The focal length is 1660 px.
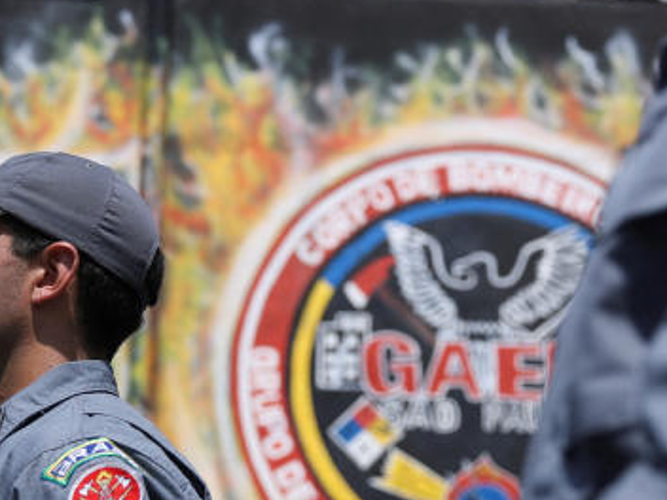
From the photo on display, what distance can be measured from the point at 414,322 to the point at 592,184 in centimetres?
99

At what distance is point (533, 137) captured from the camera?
7165mm

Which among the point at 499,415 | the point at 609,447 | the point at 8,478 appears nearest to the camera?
the point at 609,447

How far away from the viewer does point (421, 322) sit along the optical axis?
7.01 metres

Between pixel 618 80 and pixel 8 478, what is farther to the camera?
pixel 618 80

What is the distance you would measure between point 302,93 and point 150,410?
4.87 ft

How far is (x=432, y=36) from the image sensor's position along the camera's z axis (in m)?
7.20

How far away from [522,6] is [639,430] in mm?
6346

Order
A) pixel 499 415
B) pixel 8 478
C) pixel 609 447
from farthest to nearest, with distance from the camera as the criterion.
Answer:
pixel 499 415
pixel 8 478
pixel 609 447

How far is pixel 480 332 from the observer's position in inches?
276

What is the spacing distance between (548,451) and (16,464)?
5.64 feet

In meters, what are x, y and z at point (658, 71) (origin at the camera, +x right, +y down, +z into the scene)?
(0.26, -0.14, 1.31)

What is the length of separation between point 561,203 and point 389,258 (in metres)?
0.79

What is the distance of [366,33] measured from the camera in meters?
7.20

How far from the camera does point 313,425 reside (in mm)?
6899

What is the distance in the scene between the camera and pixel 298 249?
277 inches

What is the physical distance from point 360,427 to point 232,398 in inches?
21.4

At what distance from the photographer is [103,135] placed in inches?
279

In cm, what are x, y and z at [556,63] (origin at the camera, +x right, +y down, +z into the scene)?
(98, -82, 722)

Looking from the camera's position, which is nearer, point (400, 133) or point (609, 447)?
point (609, 447)

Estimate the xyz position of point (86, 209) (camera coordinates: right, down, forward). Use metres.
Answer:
(-0.46, -0.08, 3.15)

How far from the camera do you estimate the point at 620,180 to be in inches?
47.8
